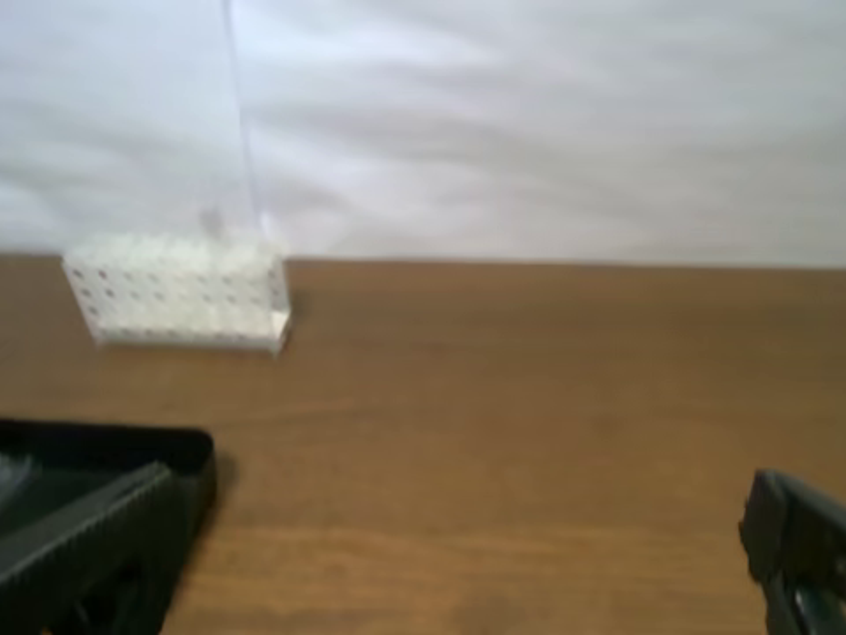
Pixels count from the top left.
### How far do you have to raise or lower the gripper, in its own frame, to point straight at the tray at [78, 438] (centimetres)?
Down: 18.9 centimetres

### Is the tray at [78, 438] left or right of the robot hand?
Left

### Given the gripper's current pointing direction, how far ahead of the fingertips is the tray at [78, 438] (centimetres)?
23.9 centimetres

